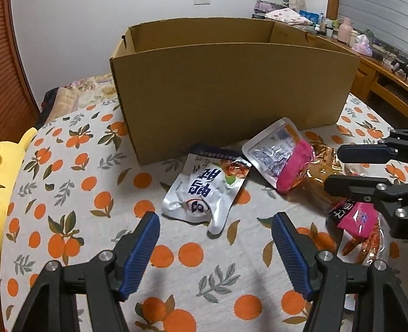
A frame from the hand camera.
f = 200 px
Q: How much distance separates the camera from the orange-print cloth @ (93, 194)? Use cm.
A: ~19.0 cm
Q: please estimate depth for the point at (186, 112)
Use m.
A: ~0.183 m
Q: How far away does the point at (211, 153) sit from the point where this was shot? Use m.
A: ~0.208 m
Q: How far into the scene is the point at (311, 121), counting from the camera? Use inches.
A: ~9.8 in
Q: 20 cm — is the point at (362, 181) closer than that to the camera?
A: yes
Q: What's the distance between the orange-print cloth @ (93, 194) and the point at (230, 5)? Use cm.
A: ~226.0 cm
